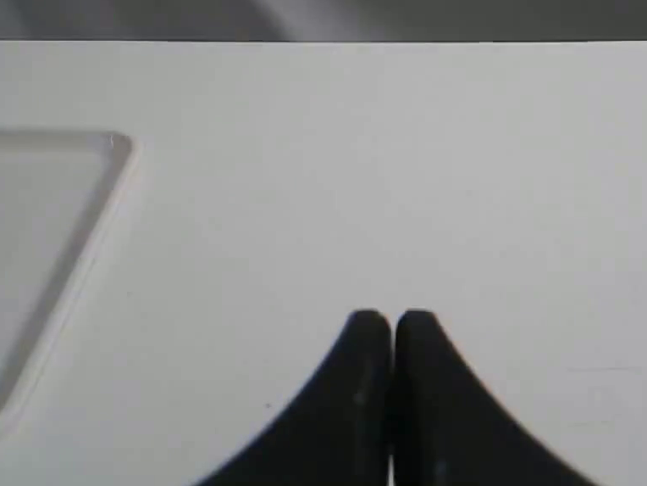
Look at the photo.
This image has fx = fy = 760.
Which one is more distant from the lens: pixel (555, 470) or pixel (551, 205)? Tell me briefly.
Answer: It would be pixel (551, 205).
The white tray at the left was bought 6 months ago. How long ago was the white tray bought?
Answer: 6 months ago
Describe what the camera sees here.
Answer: A mostly bare white surface fills the view, with a dark grey strip along the top. Part of a shallow white tray with a raised rim and a rounded corner is visible at the left edge. Two dark gripper fingers reach in from the bottom, with their tips close together.
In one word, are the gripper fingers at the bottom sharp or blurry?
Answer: Blurry
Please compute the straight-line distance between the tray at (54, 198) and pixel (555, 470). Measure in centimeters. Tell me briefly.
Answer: It comes to 44.7 cm.
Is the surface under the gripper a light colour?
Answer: Yes, it is a whitish surface.
